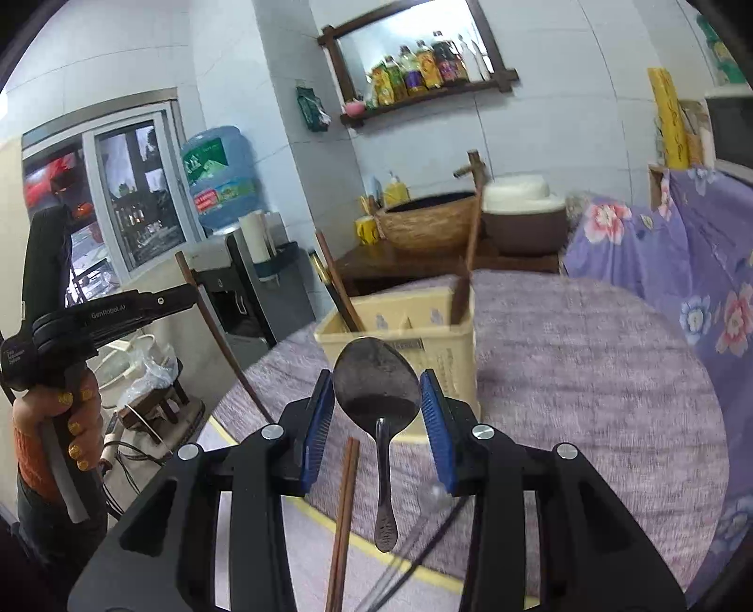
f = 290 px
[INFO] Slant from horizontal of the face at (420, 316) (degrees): 84
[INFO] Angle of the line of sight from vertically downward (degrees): 65
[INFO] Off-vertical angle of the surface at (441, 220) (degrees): 6
